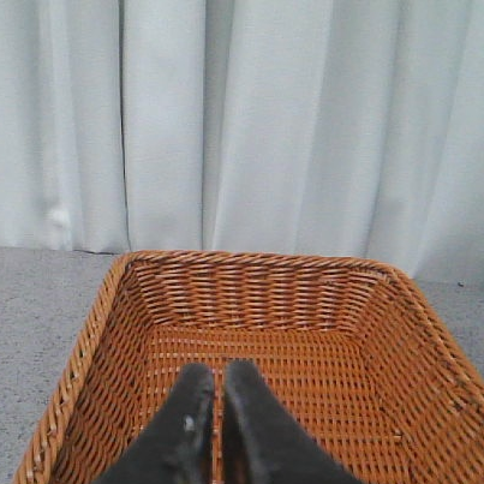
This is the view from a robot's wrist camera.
Q: How much lateral travel brings the tool tip in line with the brown wicker basket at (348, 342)?
A: right: 11.3 cm
Q: Along the approach direction, how far must the gripper still advance to reach the brown wicker basket?
A: 33.4 cm
